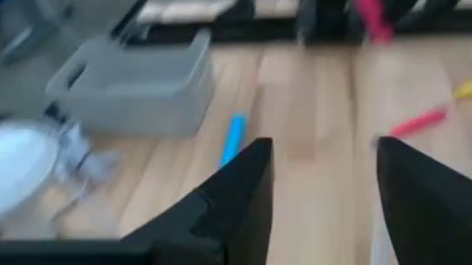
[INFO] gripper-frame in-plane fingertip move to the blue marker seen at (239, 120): 78 millimeters left / 173 millimeters down
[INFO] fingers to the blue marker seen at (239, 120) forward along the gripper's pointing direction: 403 millimeters
